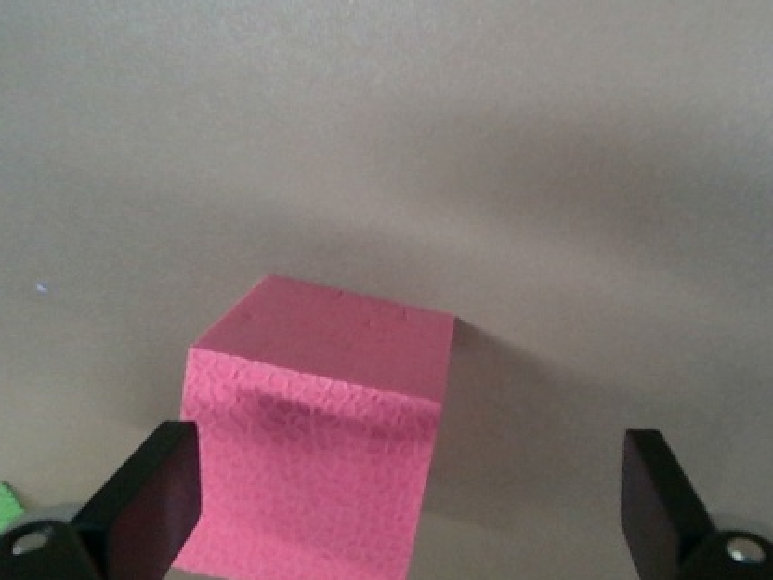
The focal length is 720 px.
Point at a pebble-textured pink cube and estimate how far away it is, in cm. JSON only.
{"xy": [313, 389], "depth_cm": 16.6}
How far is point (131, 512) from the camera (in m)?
0.120
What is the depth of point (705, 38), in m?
0.203
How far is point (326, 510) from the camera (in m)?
0.171
